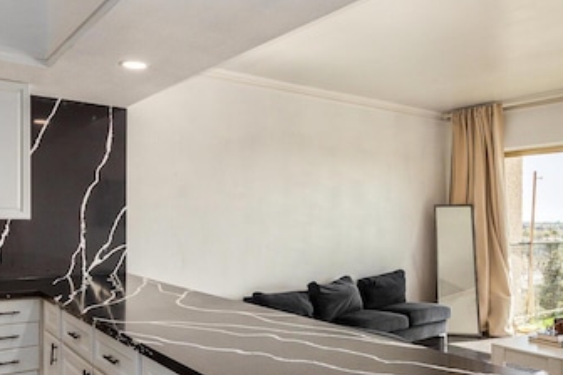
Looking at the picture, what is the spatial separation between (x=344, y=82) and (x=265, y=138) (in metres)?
0.96

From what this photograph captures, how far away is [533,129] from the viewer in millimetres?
6005

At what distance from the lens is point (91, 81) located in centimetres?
331

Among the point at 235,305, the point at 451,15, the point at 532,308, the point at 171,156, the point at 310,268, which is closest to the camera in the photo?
the point at 235,305

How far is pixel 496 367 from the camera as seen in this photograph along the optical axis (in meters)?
1.69

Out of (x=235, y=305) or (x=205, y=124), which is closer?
(x=235, y=305)

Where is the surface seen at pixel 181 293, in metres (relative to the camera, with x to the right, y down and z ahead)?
(-0.60, 0.64, 3.10)

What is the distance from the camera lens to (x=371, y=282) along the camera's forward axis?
5.40m

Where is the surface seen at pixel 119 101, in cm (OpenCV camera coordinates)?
(-119, -62, 388)

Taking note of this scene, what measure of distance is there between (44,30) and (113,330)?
1.85 metres

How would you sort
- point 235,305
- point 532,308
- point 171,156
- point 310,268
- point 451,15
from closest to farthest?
point 235,305 → point 451,15 → point 171,156 → point 310,268 → point 532,308

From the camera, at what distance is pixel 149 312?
8.06 feet

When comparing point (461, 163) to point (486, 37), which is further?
point (461, 163)

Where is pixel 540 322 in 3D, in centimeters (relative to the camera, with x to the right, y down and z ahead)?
(301, 158, 619)

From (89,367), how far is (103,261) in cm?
169

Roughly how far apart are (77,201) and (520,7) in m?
3.27

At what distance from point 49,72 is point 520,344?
3.81 m

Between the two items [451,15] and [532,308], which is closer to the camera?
[451,15]

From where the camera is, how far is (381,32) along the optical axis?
151 inches

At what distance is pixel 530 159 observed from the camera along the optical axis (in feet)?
20.9

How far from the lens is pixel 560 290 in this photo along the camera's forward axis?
19.7 feet

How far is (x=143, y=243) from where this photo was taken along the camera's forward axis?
13.7 ft

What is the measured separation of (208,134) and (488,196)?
3.45m
